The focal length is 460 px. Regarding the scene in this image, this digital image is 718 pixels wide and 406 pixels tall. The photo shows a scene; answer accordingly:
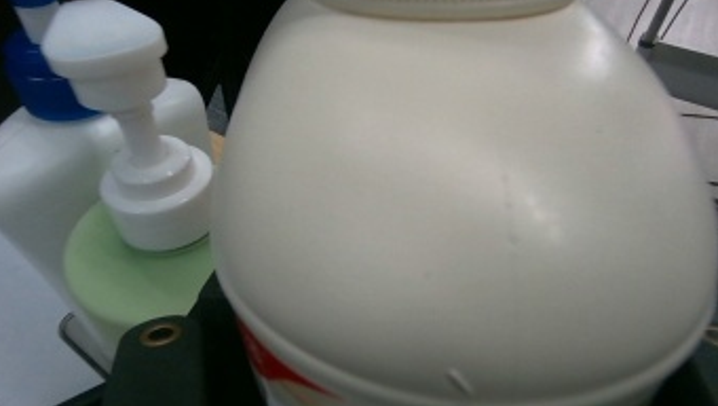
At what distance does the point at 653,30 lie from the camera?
1.263 meters

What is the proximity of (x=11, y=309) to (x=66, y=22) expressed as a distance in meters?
0.324

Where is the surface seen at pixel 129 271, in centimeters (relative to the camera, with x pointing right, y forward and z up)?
(-7.6, 15.2, -2.3)

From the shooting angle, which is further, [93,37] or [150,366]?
[93,37]

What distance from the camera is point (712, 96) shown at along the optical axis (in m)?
1.300

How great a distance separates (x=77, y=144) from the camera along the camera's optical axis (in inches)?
6.89

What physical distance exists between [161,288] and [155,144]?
0.046 meters

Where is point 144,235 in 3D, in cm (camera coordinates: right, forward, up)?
(-6.9, 14.9, -1.1)

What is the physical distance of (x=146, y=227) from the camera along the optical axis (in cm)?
14.6

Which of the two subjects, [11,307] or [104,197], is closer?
[104,197]

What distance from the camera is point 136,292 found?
0.483 ft

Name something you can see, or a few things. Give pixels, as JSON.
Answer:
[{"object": "cream bottle", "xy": [469, 212]}]

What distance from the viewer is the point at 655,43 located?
1295 millimetres

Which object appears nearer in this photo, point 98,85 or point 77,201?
point 98,85

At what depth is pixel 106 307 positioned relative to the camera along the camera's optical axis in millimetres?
144

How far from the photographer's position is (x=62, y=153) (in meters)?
0.174

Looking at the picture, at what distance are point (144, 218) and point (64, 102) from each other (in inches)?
2.58

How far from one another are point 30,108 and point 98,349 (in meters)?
0.141
